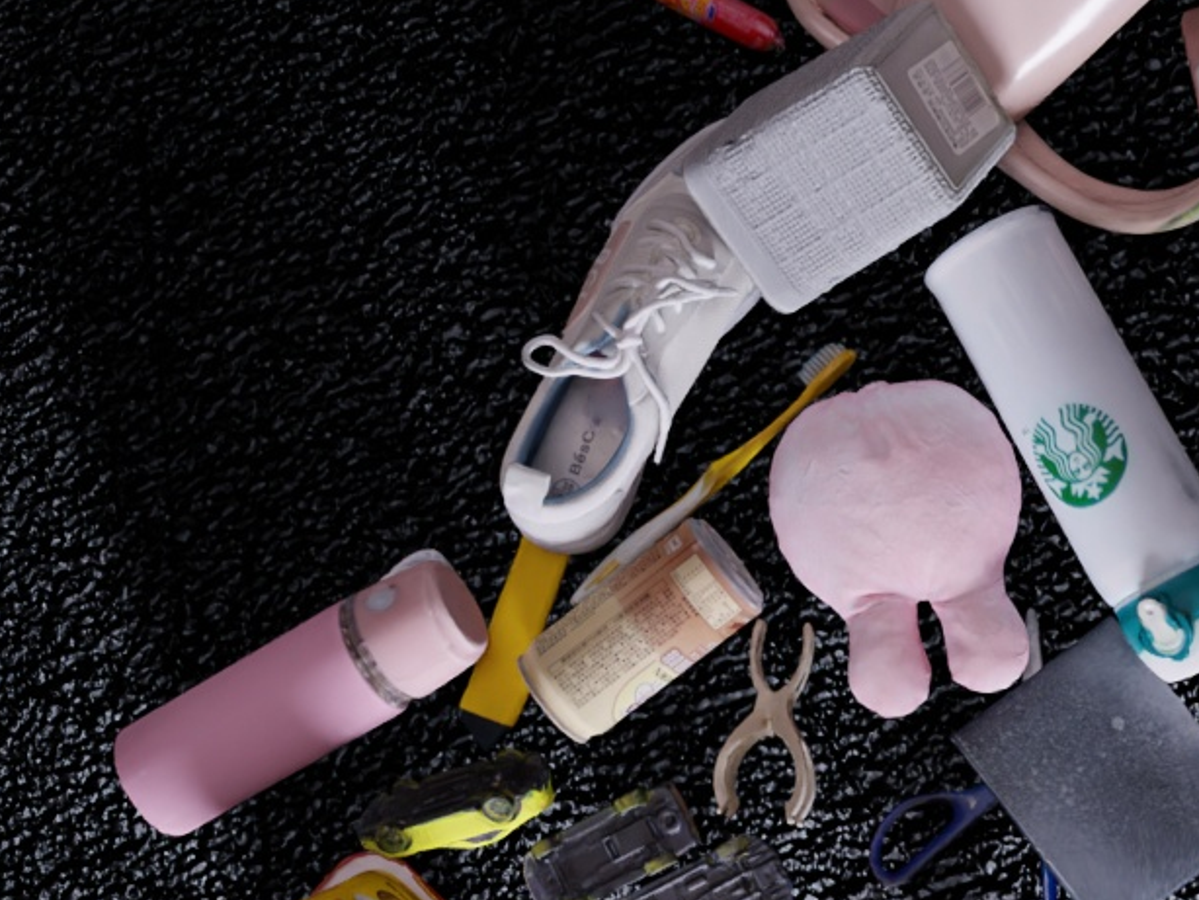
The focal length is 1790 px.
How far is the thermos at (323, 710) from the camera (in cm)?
93.0
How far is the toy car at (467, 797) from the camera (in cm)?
91.5
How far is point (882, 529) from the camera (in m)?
0.83
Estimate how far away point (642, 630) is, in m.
0.86
